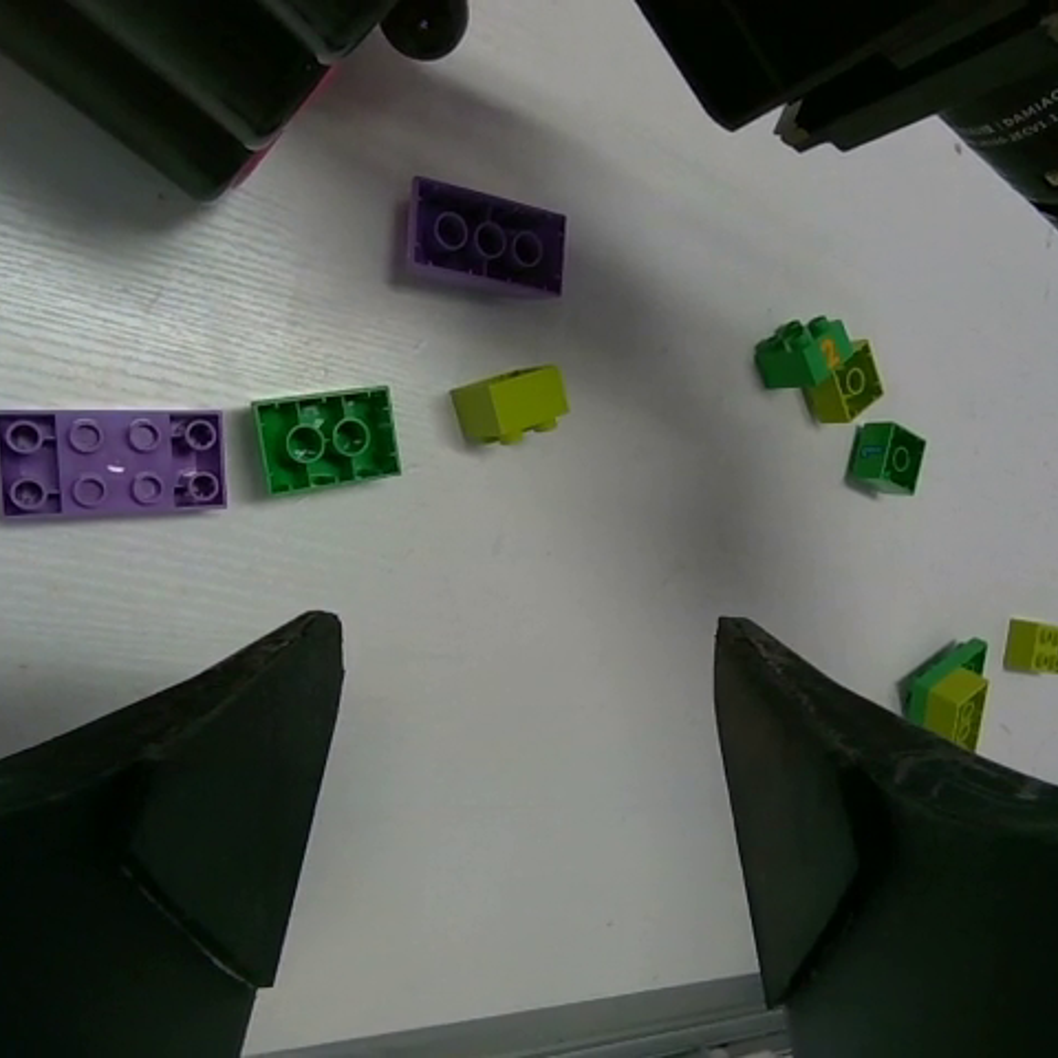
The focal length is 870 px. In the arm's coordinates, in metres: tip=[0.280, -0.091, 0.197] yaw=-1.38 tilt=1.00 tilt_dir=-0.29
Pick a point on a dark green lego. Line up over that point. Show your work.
Dark green lego: pixel (318, 439)
Where the gripper would land: (235, 565)
Offset right in the picture ≈ 0.023 m
Offset up in the picture ≈ 0.043 m
Picture right, in the arm's axes = (cos(yaw), sin(yaw)) = (cos(-1.38), sin(-1.38)) = (0.190, -0.982)
Picture up, in the arm's axes = (-sin(yaw), cos(yaw)) = (0.982, 0.190)
Move = offset right * picture right + offset up * picture up = 0.023 * (0.190, -0.982) + 0.043 * (0.982, 0.190) = (0.047, -0.014) m
Target = tip + move = (0.280, -0.091) + (0.047, -0.014) = (0.327, -0.105) m
Length of the move = sqrt(0.047^2 + (-0.014)^2) = 0.049 m
Lined up before moving (within 0.02 m)? 0.049 >= 0.02, so no
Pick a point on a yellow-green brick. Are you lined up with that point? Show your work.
Yellow-green brick: pixel (505, 406)
Where the gripper would land: (235, 565)
Offset right in the picture ≈ 0.088 m
Offset up in the picture ≈ 0.057 m
Picture right, in the arm's axes = (cos(yaw), sin(yaw)) = (cos(-1.38), sin(-1.38)) = (0.190, -0.982)
Picture up, in the arm's axes = (-sin(yaw), cos(yaw)) = (0.982, 0.190)
Move = offset right * picture right + offset up * picture up = 0.088 * (0.190, -0.982) + 0.057 * (0.982, 0.190) = (0.073, -0.076) m
Target = tip + move = (0.280, -0.091) + (0.073, -0.076) = (0.353, -0.167) m
Length of the move = sqrt(0.073^2 + (-0.076)^2) = 0.105 m
Lined up (within 0.02 m)? 0.105 >= 0.02, so no
